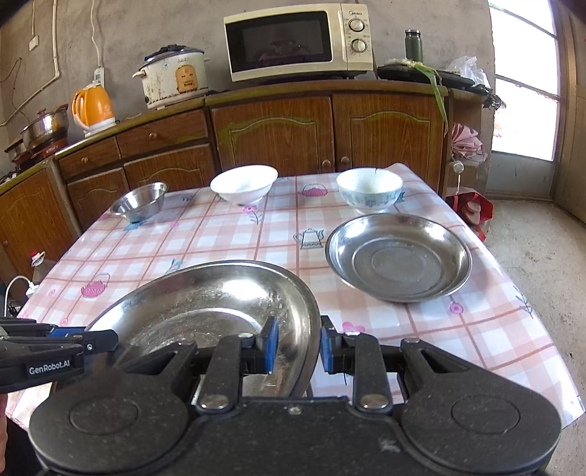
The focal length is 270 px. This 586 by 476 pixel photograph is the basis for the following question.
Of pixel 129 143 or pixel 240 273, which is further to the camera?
pixel 129 143

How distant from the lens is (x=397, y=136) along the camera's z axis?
756 millimetres

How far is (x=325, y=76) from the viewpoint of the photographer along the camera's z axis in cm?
75.5

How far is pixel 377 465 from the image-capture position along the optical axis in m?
0.038

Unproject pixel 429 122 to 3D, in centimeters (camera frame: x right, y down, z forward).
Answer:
(43.0, -42.8, 71.6)

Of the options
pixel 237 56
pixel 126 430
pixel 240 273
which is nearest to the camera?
pixel 126 430

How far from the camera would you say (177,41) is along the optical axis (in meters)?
0.928

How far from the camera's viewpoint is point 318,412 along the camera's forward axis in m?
0.054

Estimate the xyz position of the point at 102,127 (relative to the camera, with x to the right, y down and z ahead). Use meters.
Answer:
(-0.823, -0.554, 0.859)

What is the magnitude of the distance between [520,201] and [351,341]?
2101 mm

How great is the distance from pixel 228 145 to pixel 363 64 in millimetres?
512

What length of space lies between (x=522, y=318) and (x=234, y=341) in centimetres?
35.9

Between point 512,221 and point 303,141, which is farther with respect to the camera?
point 512,221

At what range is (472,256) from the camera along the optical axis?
0.363 m

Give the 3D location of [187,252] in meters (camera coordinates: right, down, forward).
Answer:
(-0.191, -0.007, 0.464)

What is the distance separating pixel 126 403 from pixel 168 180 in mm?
983

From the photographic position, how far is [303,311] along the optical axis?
156 millimetres

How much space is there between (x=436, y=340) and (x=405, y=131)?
2.326 ft

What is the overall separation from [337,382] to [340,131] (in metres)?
0.732

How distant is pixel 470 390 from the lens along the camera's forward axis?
53 mm

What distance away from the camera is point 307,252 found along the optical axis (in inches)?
16.99

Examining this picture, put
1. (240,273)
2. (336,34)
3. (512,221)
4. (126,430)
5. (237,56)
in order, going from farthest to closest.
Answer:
(512,221), (237,56), (336,34), (240,273), (126,430)

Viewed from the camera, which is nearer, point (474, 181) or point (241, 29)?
point (241, 29)
